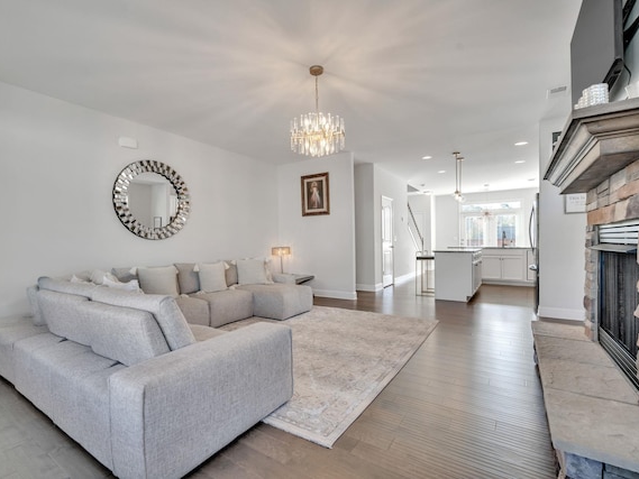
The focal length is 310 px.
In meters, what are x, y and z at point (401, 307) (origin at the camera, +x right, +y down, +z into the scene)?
(1.36, 1.15, 5.20)

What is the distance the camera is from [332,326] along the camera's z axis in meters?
4.08

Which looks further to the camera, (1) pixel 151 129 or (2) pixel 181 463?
(1) pixel 151 129

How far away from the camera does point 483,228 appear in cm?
1171

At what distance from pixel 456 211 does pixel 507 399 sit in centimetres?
1055

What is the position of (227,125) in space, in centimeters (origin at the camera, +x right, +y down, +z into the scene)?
(-131, -162, 431)

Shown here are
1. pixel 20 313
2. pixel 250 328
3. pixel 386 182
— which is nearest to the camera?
pixel 250 328

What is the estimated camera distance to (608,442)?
1271 millimetres

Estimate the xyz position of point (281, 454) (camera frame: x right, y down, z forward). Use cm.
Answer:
(-21, 119, 169)

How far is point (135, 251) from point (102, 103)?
1884 millimetres

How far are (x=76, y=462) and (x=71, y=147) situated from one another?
11.3 feet

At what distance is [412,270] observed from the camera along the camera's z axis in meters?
9.65

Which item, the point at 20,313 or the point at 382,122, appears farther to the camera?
the point at 382,122

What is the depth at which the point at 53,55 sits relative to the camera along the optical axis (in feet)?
8.61

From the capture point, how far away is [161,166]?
446cm

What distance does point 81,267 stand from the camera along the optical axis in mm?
3595

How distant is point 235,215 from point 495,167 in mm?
6196

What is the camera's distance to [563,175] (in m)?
2.29

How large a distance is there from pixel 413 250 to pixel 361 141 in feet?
18.3

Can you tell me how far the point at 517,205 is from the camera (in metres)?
11.0

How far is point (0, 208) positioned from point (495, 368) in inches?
199

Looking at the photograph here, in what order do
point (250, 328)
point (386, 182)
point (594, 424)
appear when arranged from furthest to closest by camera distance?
point (386, 182) → point (250, 328) → point (594, 424)

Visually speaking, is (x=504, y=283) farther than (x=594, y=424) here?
Yes
